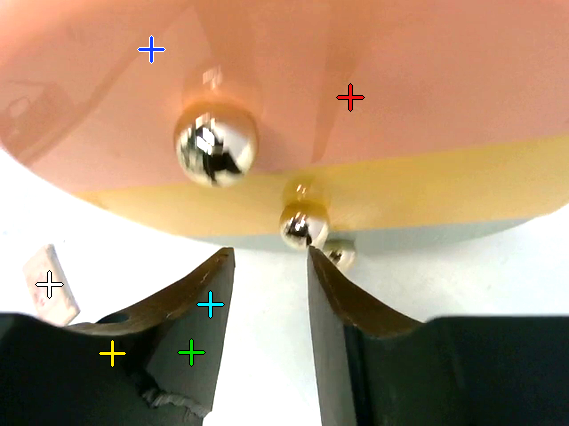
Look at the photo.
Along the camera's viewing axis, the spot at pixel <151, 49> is 4 inches out.
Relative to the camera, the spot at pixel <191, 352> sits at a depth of 3 inches.
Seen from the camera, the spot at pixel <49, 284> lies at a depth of 15 inches.
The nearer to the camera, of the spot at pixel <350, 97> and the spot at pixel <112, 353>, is the spot at pixel <112, 353>.
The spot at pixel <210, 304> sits 4 inches from the camera.
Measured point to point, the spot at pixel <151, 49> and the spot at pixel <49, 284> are 15 inches apart.
